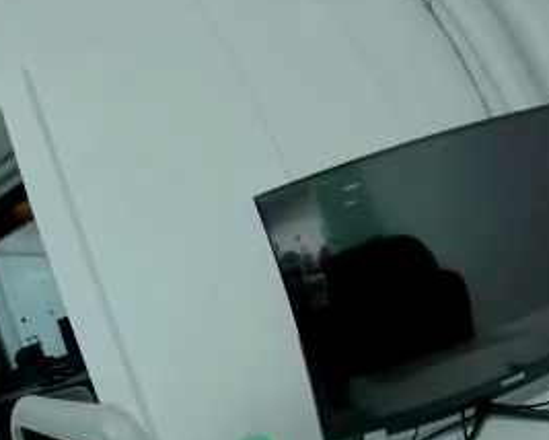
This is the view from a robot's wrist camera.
How far away from the viewer does the spot at pixel (243, 186) sit, in m?
Approx. 0.666 m.
Estimate depth: the spot at pixel (136, 116). (Unit: m)
Approx. 0.675 m.
How much is the distance from the spot at pixel (375, 397) to the spot at pixel (389, 161), in m?
Approx. 0.316 m.
What distance is the spot at pixel (56, 116) from the camera at, in m?
Approx. 0.663 m.
